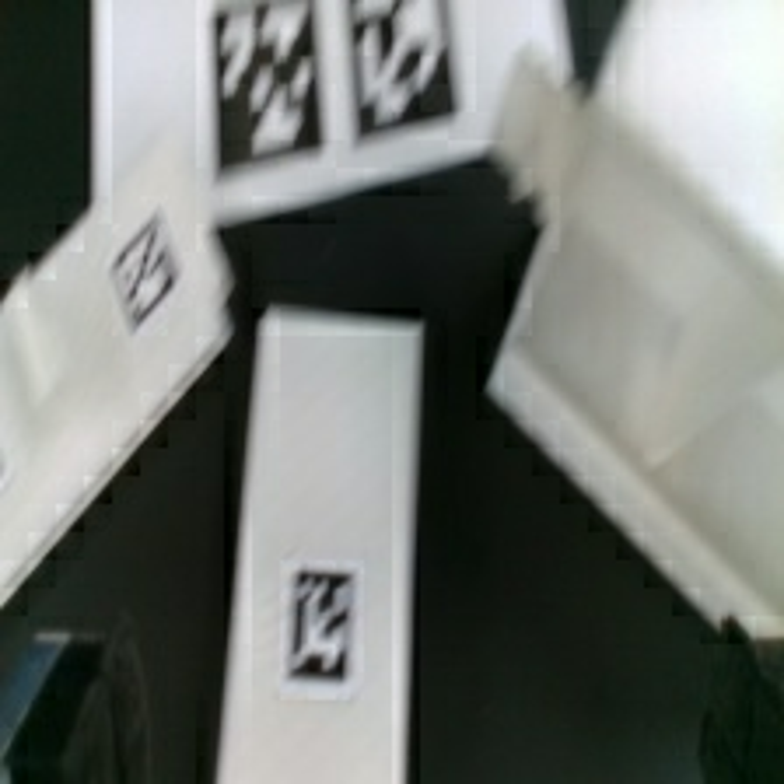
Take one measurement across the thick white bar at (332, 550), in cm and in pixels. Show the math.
Physical size ≈ 5.7 cm
Endpoints: (244, 545), (412, 556)
Size in pixels = sqrt((412 - 244)^2 + (556 - 545)^2) = 168 px
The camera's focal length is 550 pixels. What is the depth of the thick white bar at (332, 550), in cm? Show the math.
Distance from the camera = focal length * physical size / size in pixels = 550 * 5.7 / 168 = 18.7 cm
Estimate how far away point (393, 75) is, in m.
0.258
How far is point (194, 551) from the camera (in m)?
0.218
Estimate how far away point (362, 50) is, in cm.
26.0
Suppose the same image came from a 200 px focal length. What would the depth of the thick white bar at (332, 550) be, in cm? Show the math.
Distance from the camera = focal length * physical size / size in pixels = 200 * 5.7 / 168 = 6.8 cm
